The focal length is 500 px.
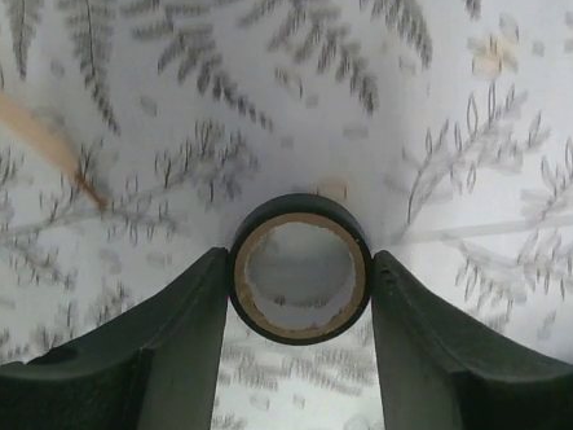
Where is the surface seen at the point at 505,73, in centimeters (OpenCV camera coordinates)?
(6.1, -3.9, 13.5)

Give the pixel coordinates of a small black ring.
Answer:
[300, 270]

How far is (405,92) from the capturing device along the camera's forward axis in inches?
5.39

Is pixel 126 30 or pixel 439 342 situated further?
pixel 126 30

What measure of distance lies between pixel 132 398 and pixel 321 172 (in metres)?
0.090

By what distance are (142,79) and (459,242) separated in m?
0.104

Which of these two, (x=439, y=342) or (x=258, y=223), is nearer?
(x=439, y=342)

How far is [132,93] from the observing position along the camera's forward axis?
138 mm

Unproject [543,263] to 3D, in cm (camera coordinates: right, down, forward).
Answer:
(8.1, 1.5, 15.4)

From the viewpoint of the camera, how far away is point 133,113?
0.140 m

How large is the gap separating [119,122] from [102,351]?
80 millimetres

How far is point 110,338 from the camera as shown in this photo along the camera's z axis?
8.5cm

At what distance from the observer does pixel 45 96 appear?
13.9 cm

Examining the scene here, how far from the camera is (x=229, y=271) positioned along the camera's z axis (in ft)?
0.468

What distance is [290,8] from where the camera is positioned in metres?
0.130

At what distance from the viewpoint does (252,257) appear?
154 millimetres

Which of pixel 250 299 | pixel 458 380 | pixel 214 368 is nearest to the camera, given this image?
pixel 458 380

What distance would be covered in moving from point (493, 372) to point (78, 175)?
123 mm
